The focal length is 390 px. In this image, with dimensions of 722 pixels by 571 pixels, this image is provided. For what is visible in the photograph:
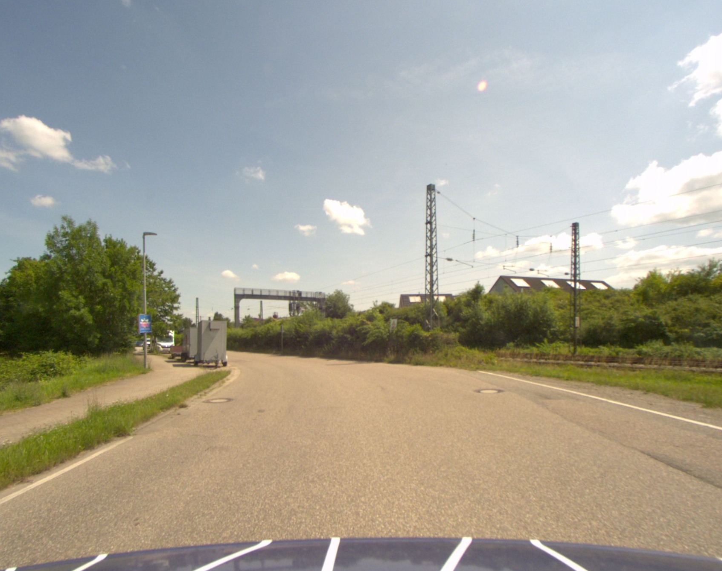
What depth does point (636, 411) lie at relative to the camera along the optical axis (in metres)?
8.18

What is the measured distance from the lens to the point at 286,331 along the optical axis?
3514 centimetres

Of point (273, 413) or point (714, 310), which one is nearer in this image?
point (273, 413)

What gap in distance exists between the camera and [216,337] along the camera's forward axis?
21.2 m

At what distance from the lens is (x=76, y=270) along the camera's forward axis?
2441cm

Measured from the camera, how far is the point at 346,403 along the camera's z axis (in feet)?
31.0

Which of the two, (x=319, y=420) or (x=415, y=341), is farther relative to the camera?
(x=415, y=341)

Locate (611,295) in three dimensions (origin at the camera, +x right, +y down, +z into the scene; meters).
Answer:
(24.86, 1.30, 41.01)

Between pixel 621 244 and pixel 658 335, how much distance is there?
9.47 meters

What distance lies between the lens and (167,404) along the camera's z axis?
28.6 feet

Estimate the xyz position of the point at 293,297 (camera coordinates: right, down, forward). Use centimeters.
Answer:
(-1171, 224, 6557)

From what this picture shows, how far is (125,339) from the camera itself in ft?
91.3

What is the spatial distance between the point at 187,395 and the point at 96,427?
192 inches

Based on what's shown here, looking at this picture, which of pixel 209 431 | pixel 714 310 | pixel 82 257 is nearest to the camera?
pixel 209 431

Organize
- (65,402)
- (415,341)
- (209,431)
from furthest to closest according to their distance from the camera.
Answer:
(415,341) → (65,402) → (209,431)

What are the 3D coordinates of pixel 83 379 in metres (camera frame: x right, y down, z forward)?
(-10.94, 3.66, 14.17)

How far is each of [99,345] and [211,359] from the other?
10594mm

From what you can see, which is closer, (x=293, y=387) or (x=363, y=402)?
(x=363, y=402)

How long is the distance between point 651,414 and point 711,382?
297 inches

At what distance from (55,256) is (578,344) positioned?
42362 mm

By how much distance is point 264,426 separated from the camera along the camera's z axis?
23.7 feet

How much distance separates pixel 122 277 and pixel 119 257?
4.62ft

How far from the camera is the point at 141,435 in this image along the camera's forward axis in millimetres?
6720
